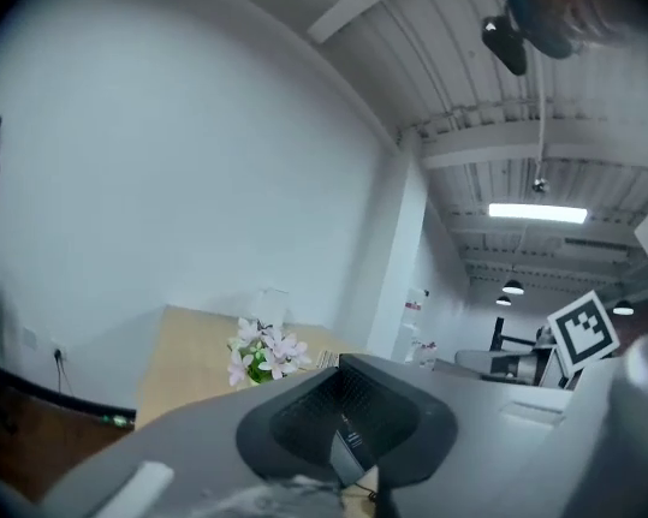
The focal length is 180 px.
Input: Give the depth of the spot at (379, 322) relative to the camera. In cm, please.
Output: Around 136.4 centimeters
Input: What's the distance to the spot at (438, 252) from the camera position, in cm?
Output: Around 274.2 centimeters
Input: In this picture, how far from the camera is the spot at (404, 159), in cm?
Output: Around 158.0 centimeters
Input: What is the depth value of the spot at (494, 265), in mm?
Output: Around 3443 millimeters
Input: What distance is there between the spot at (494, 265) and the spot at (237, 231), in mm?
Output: Around 5317 millimeters
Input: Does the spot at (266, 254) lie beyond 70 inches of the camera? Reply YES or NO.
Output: NO
